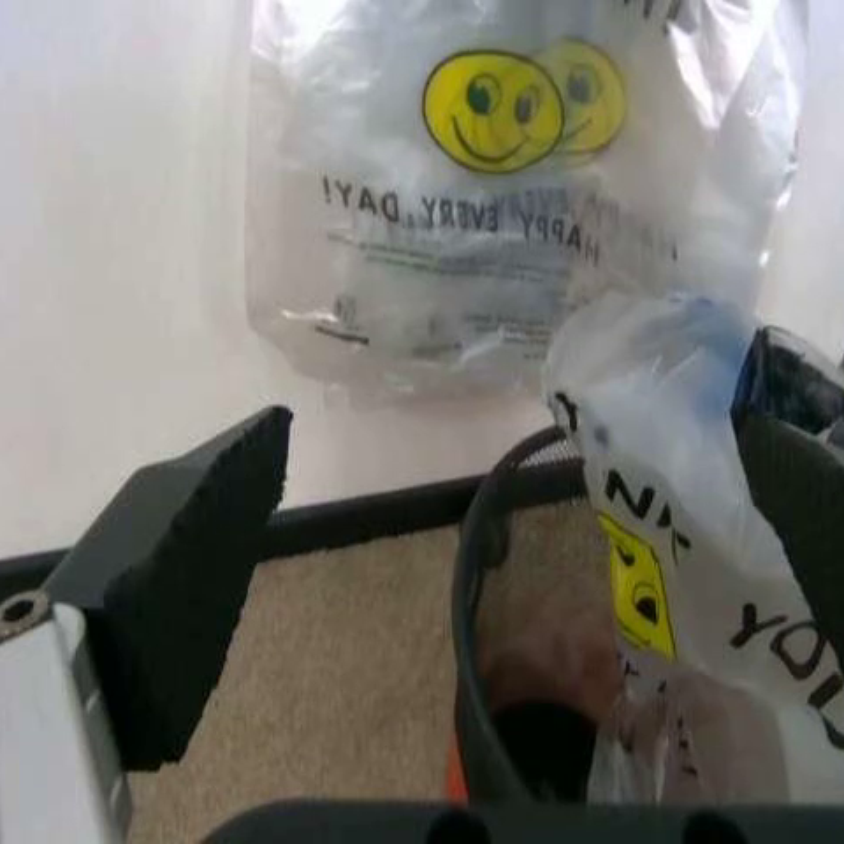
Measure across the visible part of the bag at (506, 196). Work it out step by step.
Real size ≈ 33.9 cm
Edges: (248, 196), (785, 196)
Size in pixels = 785 − 248 = 537 px
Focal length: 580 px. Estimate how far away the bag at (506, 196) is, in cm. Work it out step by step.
Distance = focal length × real size / size in pixels = 580 × 33.9 / 537 = 36.6 cm
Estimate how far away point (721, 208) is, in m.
0.369
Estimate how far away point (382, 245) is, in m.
0.384
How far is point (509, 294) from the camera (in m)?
0.441
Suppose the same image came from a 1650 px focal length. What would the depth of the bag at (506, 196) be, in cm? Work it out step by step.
Distance = focal length × real size / size in pixels = 1650 × 33.9 / 537 = 104.2 cm
